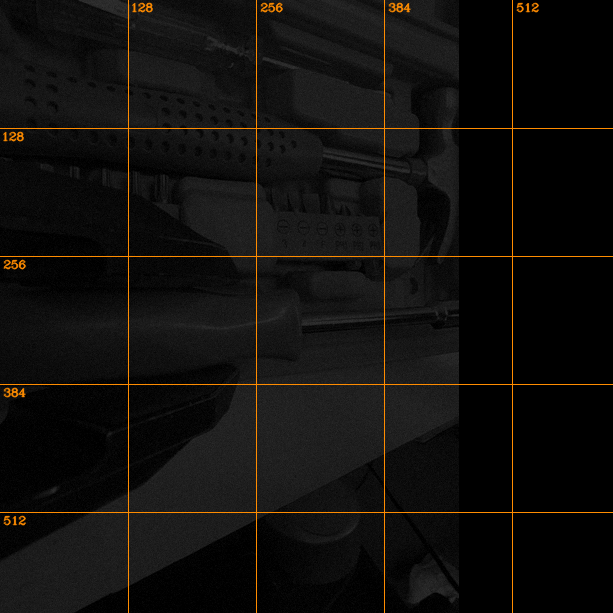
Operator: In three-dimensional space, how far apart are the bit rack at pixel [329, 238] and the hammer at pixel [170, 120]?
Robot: Approximately 2 in.
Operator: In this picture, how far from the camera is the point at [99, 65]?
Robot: Approximately 4 in.
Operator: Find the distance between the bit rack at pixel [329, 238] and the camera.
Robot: Approximately 5 in.
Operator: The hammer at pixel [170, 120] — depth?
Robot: Approximately 4 in.
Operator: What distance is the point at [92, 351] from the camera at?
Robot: Approximately 3 in.
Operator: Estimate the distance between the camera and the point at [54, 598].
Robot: Approximately 4 in.
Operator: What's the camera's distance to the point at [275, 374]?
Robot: Approximately 5 in.
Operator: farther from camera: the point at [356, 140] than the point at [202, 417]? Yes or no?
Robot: Yes.
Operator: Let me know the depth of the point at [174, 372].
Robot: Approximately 3 in.
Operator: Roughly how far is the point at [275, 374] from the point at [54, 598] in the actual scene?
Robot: Approximately 4 in.
